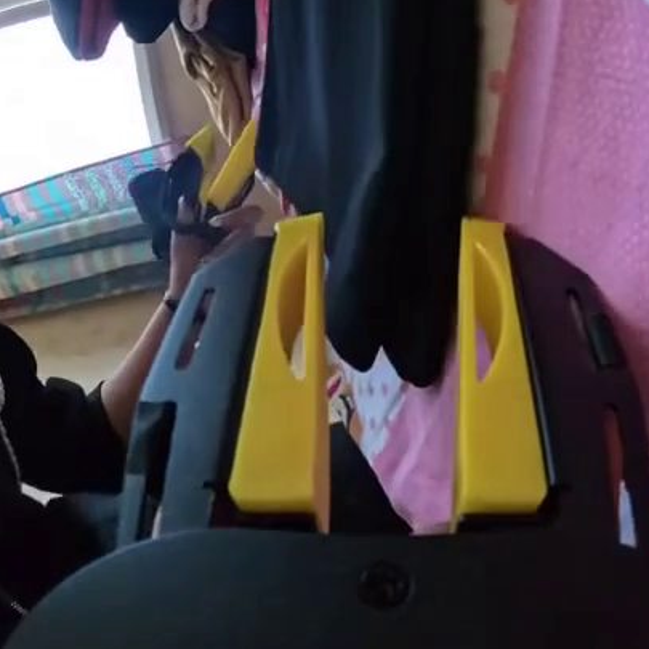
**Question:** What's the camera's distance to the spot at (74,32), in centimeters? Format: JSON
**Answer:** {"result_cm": 49.4}

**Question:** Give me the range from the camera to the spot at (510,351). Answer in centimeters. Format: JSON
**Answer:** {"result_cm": 7.9}

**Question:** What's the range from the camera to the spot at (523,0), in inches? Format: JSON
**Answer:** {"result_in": 3.5}

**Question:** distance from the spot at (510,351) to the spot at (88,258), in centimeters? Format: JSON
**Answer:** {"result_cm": 159.6}

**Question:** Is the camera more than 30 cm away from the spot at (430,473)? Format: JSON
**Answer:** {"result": false}

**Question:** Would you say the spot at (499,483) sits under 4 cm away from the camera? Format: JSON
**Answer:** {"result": false}

